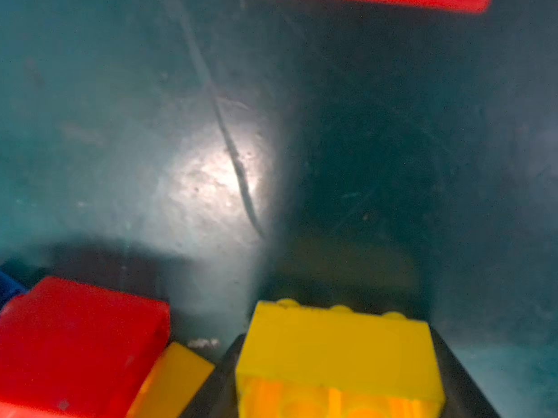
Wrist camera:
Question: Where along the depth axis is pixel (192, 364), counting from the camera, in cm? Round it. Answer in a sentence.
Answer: The distance between the lens and pixel (192, 364) is 11 cm.

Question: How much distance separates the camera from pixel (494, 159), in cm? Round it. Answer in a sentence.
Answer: In this image, the depth of pixel (494, 159) is roughly 6 cm.

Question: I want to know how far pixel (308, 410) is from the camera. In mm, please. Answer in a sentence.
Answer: Looking through the camera, pixel (308, 410) is about 79 mm away.

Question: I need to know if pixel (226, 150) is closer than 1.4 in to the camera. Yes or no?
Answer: no

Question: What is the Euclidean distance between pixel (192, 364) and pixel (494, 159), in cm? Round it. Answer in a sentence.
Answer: The estimated distance from pixel (494, 159) to pixel (192, 364) is 11 cm.

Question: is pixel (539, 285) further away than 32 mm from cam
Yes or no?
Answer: yes

